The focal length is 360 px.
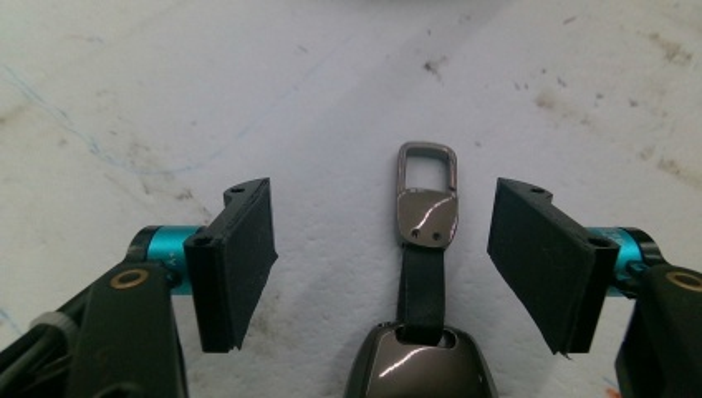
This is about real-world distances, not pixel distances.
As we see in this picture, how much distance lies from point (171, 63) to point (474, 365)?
16.8 centimetres

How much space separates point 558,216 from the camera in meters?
0.076

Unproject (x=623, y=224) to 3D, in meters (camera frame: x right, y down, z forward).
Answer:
(0.098, 0.009, 0.128)

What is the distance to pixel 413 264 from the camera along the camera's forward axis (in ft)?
0.366

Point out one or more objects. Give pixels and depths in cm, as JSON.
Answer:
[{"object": "metal key fob", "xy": [424, 274], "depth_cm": 10.9}]

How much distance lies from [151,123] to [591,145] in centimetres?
17.9

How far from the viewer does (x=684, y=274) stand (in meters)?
0.063

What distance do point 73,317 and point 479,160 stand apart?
0.429 feet

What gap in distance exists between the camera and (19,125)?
143 millimetres

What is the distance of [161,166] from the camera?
0.136 meters

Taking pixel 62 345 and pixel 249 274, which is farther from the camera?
pixel 249 274

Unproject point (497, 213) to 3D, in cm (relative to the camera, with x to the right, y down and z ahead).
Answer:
(3.9, 0.4, 9.6)

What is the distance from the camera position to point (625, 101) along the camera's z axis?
0.156m

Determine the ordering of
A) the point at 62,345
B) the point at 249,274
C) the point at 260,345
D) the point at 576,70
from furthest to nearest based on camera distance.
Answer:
the point at 576,70, the point at 260,345, the point at 249,274, the point at 62,345

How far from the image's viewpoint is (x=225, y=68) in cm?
16.0

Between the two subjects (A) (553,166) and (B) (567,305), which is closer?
(B) (567,305)

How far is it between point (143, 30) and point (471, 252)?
7.03 inches

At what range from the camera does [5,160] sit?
0.445 feet
